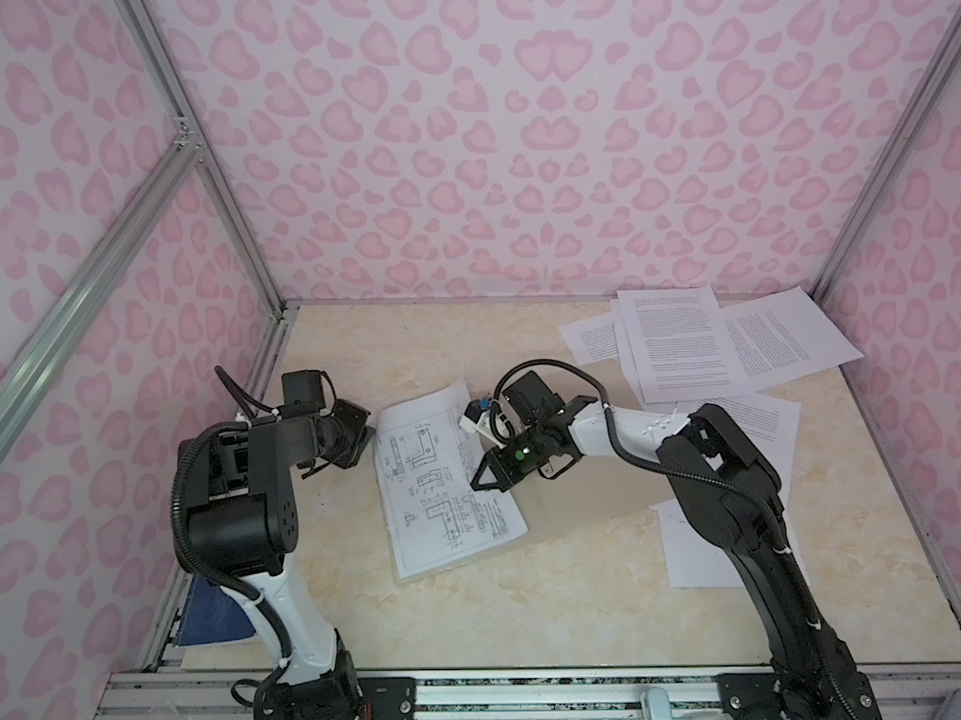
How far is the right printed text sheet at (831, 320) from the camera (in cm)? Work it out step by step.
Edges: (798, 285), (864, 356)
True size ≈ 20.4 cm
Apparent size = √((864 - 798)² + (356 - 285)²) = 97 px
Focal length ≈ 570 px
Depth = focal length × true size / apparent size = 570 × 20.4 / 97 = 119.9 cm
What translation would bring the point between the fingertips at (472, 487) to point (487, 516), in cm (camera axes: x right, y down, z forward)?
2.6, 4.1, -2.2
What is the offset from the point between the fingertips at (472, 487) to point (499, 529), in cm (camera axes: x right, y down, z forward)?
4.7, 5.8, -3.7
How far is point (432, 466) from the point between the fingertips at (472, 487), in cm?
8.3
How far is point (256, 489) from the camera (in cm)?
52.4
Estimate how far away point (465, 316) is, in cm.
121.2
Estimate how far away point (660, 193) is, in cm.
108.0
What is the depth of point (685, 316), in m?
1.202
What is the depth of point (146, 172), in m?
0.857
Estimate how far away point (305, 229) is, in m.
1.124
